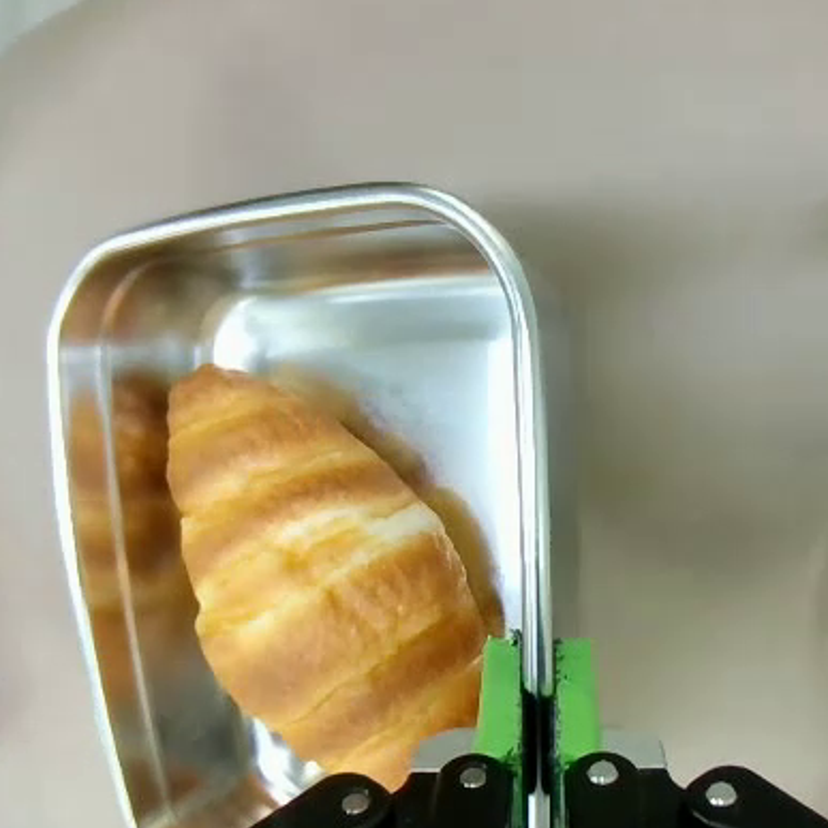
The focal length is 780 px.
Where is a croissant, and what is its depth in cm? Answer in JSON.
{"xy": [343, 630], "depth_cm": 17.1}
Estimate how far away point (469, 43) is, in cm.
23.1
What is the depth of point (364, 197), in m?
0.138
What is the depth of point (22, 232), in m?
0.290
